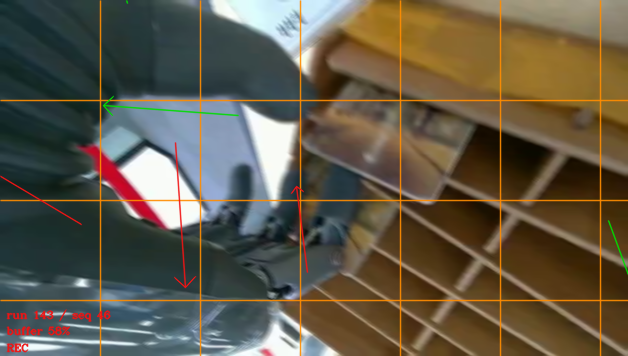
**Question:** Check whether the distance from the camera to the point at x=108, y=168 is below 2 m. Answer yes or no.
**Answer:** Yes.

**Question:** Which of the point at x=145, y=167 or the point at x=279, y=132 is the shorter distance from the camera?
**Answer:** The point at x=279, y=132.

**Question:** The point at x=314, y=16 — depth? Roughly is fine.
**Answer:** 0.18 m.

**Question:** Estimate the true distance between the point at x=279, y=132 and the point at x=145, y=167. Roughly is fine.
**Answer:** 3.17 m.

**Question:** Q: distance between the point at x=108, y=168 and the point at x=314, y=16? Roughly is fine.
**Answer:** 0.94 m.

